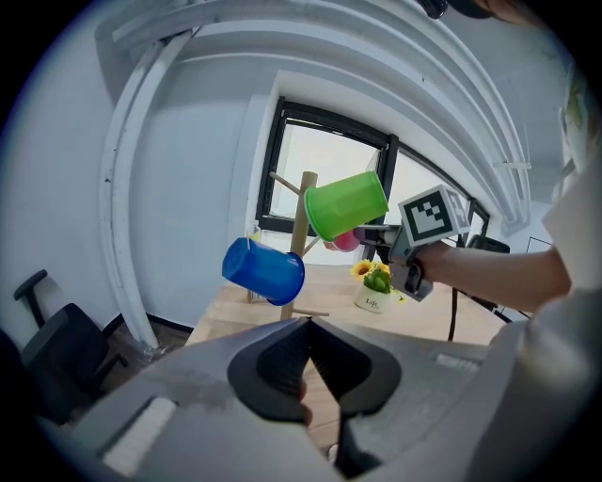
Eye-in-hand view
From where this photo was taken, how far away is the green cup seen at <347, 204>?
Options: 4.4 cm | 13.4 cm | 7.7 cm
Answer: 13.4 cm
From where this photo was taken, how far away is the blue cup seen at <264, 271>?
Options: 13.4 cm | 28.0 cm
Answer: 13.4 cm
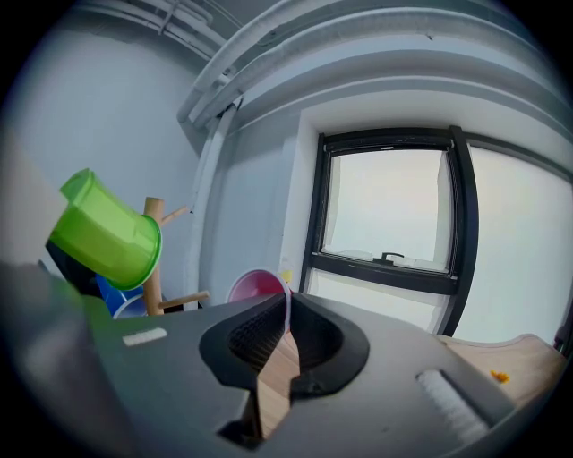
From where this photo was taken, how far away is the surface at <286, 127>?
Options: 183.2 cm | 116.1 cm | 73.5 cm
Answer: 73.5 cm
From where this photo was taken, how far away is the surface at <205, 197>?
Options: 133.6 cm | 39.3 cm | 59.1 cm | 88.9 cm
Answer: 88.9 cm
